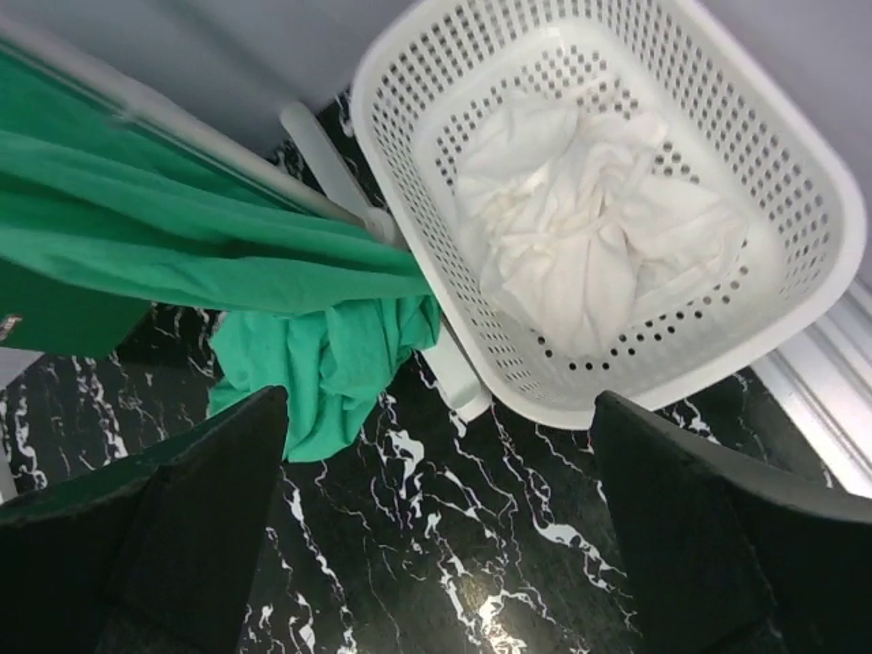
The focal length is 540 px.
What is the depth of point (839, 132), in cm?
31.2
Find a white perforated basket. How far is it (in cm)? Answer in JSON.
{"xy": [450, 60], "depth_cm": 46.4}
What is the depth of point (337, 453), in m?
0.483
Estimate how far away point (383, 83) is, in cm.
44.5
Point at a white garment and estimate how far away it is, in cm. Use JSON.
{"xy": [582, 244], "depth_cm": 38.1}
